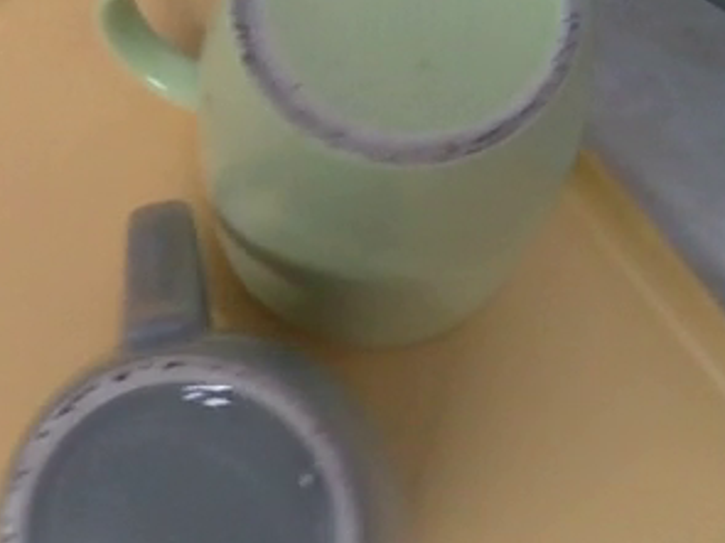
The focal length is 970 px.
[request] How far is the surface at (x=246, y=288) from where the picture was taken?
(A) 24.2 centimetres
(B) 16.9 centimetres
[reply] (A) 24.2 centimetres
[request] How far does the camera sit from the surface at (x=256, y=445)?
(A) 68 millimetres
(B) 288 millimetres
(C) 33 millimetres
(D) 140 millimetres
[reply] (D) 140 millimetres
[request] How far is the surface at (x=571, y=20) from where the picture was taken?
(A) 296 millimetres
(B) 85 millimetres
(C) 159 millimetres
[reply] (C) 159 millimetres
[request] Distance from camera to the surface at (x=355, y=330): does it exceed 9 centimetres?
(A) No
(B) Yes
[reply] (B) Yes
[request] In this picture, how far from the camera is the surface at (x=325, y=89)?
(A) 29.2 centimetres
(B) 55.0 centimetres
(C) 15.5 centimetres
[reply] (C) 15.5 centimetres
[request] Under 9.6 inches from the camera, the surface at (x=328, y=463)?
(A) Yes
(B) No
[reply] (A) Yes
